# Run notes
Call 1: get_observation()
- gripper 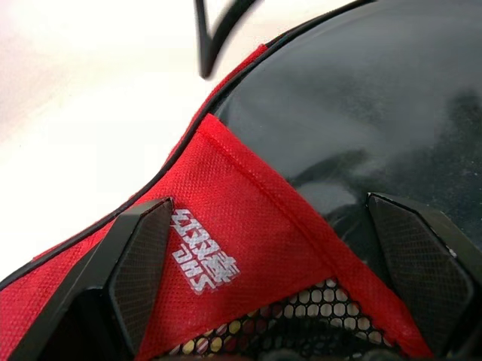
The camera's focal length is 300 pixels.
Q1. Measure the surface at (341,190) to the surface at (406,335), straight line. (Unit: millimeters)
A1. 47 millimetres

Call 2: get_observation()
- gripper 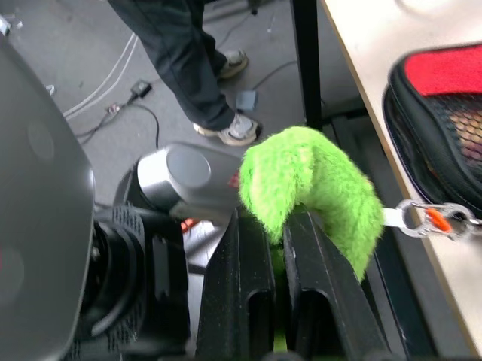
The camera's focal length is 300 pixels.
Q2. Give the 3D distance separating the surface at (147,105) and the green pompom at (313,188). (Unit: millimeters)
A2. 1488 millimetres

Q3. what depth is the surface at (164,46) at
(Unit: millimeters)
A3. 854 millimetres

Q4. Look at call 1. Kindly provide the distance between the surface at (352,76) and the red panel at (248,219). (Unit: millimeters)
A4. 72 millimetres

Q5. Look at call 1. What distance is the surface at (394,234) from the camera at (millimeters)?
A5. 85 millimetres

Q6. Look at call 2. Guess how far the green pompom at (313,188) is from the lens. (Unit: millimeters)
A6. 87 millimetres

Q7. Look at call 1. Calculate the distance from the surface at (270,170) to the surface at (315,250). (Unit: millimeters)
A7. 30 millimetres

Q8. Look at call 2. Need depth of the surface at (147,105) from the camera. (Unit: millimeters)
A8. 1454 millimetres

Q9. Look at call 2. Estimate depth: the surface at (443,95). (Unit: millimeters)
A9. 170 millimetres

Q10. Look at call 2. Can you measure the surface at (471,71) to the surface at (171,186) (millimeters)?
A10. 263 millimetres

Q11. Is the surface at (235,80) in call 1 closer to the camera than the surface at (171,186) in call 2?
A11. Yes

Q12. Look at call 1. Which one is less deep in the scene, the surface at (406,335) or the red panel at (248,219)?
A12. The surface at (406,335)

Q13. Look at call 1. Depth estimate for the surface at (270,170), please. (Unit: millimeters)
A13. 102 millimetres

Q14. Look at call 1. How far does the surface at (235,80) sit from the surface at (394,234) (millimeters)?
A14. 86 millimetres

